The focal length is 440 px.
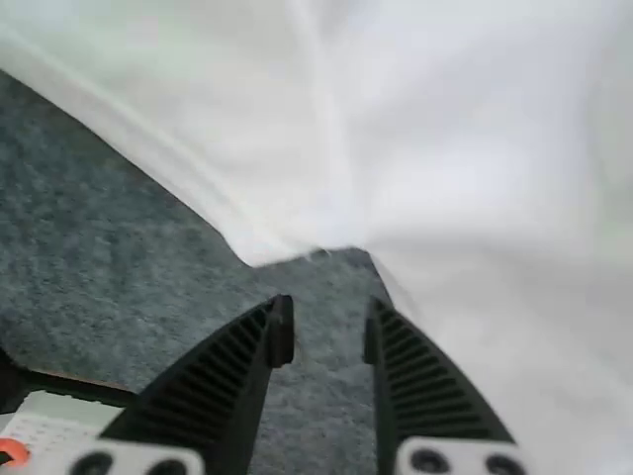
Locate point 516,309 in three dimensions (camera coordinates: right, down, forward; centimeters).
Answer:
(7.9, 3.0, 18.5)

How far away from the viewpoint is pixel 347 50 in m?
0.14

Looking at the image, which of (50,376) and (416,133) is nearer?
(416,133)

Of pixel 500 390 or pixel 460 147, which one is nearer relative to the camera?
pixel 460 147

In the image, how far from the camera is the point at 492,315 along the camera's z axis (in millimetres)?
188

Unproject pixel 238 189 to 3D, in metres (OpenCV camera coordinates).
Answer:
(-0.033, -0.018, 0.167)

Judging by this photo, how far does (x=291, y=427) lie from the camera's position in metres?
0.24

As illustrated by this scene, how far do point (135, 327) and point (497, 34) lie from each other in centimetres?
19.1

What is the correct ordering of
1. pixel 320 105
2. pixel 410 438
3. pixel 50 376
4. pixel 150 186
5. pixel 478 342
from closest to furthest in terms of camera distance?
pixel 410 438
pixel 320 105
pixel 150 186
pixel 478 342
pixel 50 376

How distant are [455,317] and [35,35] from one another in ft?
0.61

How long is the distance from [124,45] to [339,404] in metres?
0.18

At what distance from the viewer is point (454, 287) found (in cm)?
18.3

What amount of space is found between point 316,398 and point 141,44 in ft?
0.57

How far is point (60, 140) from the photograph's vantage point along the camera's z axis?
16.4 cm

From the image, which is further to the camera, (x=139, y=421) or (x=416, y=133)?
(x=416, y=133)

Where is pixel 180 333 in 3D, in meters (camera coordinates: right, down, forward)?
(-0.069, 0.045, 0.211)

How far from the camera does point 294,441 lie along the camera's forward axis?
0.25m

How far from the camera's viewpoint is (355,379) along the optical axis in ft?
0.71

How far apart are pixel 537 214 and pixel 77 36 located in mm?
168

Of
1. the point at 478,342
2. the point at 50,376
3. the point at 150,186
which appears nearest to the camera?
the point at 150,186

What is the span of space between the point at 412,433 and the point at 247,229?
0.11 metres

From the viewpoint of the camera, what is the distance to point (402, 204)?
165 millimetres

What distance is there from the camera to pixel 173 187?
0.17 meters
